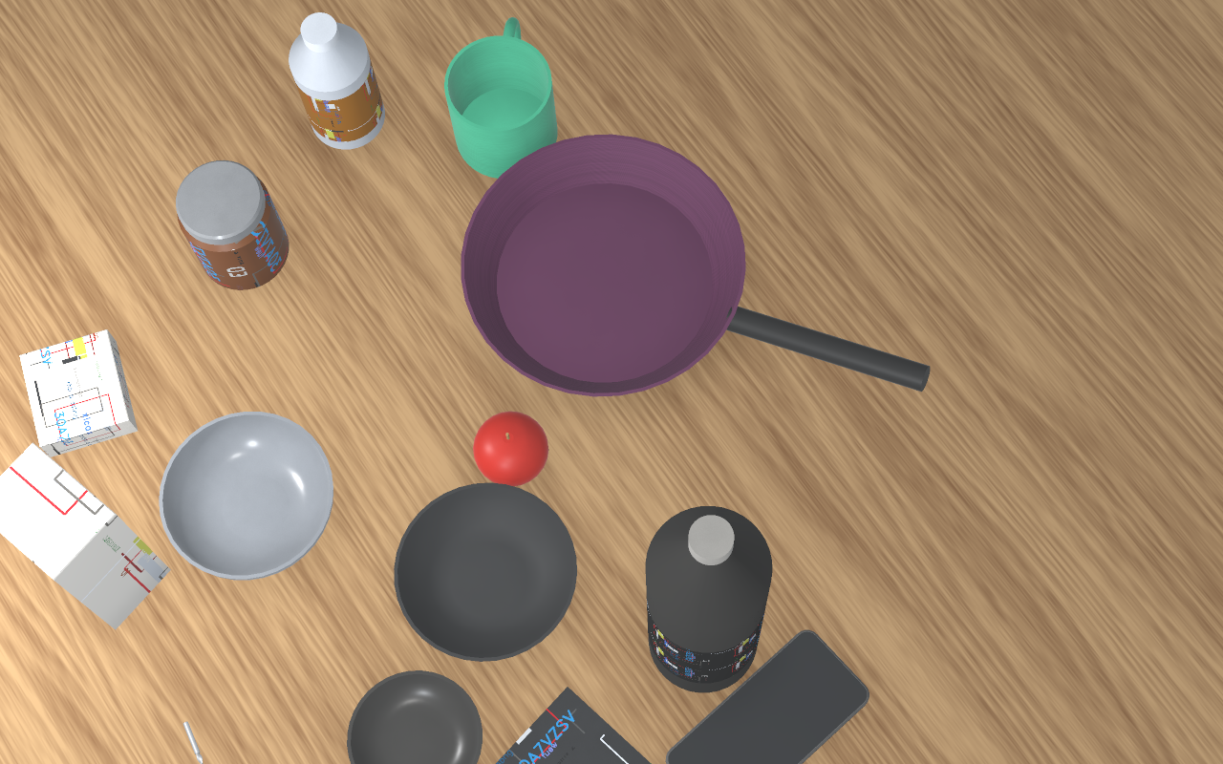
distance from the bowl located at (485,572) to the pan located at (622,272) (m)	0.3
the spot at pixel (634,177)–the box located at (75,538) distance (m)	0.6
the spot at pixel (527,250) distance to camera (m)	1.7
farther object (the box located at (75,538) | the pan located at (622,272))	pan
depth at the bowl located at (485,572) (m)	1.6
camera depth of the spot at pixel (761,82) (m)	1.7
